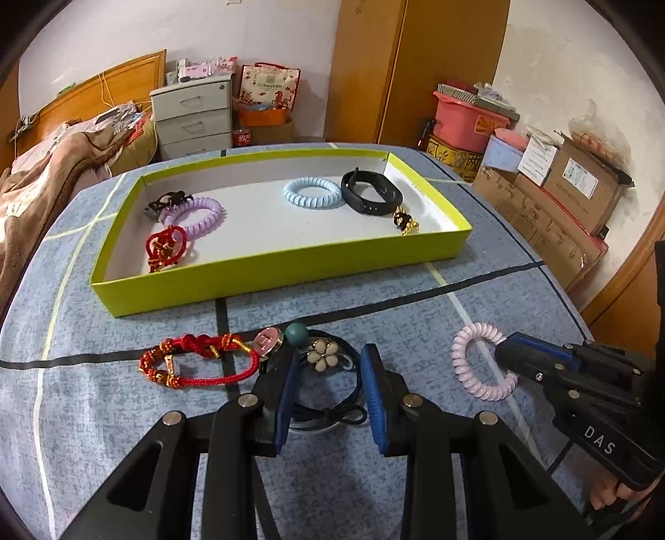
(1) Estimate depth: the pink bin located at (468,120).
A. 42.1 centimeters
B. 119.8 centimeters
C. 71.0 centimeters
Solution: C.
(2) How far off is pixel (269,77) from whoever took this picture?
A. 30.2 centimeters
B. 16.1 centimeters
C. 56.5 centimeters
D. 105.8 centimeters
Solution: D.
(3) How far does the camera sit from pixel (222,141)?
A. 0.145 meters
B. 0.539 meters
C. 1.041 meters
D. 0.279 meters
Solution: C.
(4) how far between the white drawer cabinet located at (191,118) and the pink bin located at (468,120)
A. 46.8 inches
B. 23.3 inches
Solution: A.
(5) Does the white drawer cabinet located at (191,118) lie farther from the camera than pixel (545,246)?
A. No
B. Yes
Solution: B.
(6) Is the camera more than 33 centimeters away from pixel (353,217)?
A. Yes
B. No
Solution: B.
